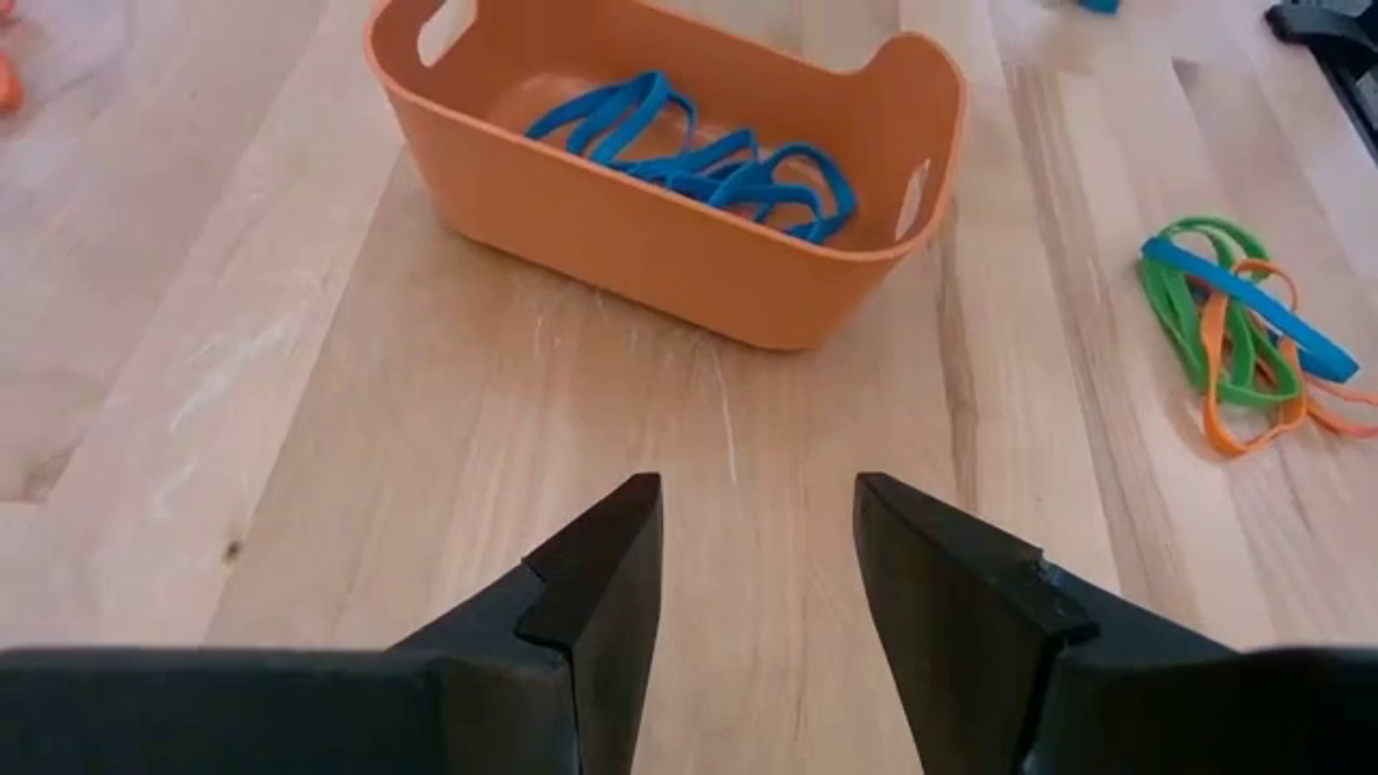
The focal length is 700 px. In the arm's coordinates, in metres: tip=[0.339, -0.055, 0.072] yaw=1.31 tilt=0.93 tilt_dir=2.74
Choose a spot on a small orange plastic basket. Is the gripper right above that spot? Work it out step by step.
Small orange plastic basket: at (677, 255)
Spot straight below the gripper: (680, 633)
Error right in the image ≈ -0.008 m
Error up in the image ≈ 0.086 m
Image right, in the arm's axes = (cos(yaw), sin(yaw)) = (cos(1.31), sin(1.31)) = (0.258, 0.966)
Image up, in the arm's axes = (-sin(yaw), cos(yaw)) = (-0.966, 0.258)
Move = error right × image right + error up × image up = -0.008 × (0.258, 0.966) + 0.086 × (-0.966, 0.258) = (-0.085, 0.014) m
New position = tip + move = (0.339, -0.055) + (-0.085, 0.014) = (0.254, -0.041) m
Length of the move = √((-0.085)² + 0.014²) = 0.086 m
Lined up (within 0.02 m)? 0.086 ≥ 0.02, so no
